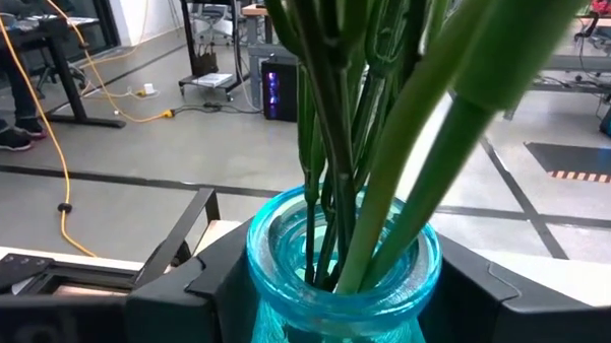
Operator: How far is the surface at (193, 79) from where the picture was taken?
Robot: approximately 3.228 metres
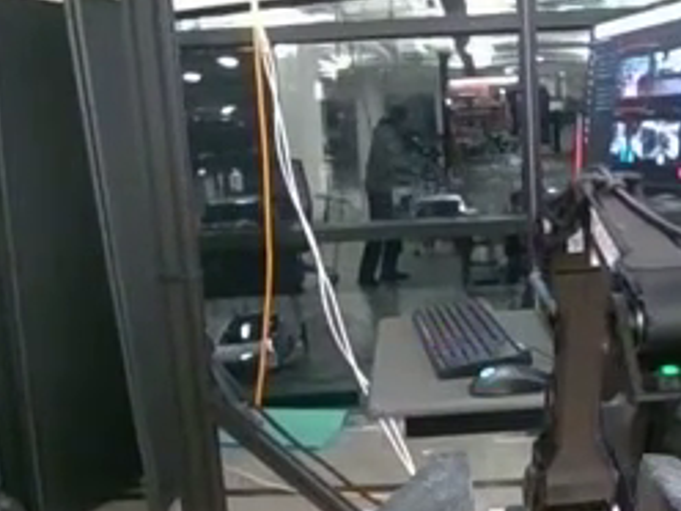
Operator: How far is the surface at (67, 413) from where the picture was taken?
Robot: approximately 2.937 metres
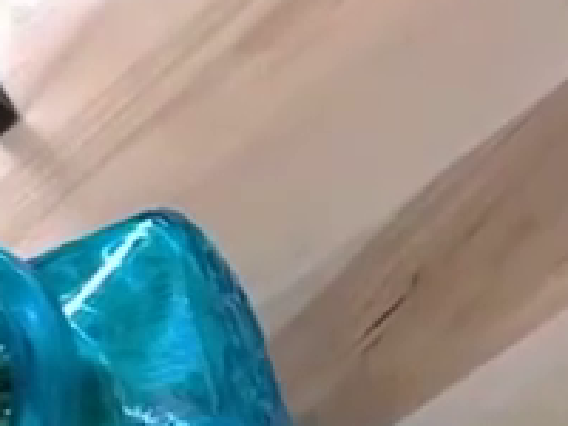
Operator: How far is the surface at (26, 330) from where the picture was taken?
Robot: approximately 0.135 metres
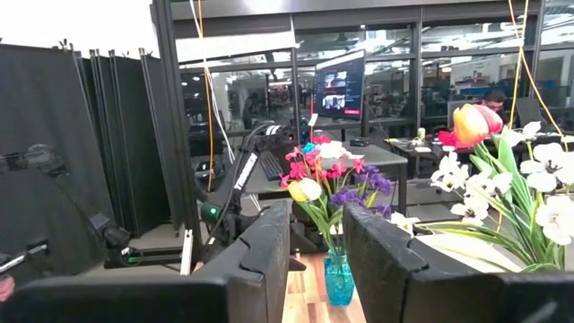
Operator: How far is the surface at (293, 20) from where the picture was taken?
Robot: approximately 3.334 metres
